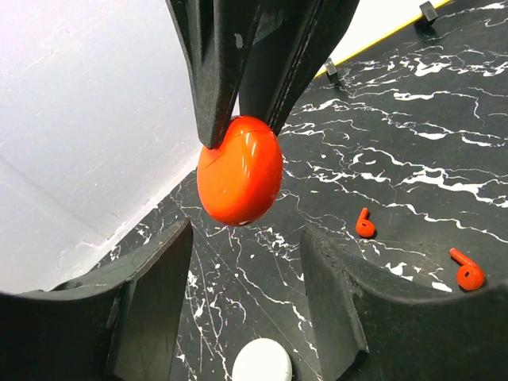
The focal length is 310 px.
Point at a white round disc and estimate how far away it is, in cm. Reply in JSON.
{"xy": [262, 361], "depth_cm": 24.2}
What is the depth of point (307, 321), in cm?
25.9
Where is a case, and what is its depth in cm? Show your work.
Pixel: (240, 175)
Endpoints: (240, 116), (240, 225)
Span in the image = 225 − 116 = 109 px
Physical span ≈ 4.6 cm
Depth = focal length × physical span ÷ span in the image = 310 × 4.6 ÷ 109 = 13.1 cm
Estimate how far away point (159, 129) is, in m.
0.580
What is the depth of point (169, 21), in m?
0.538
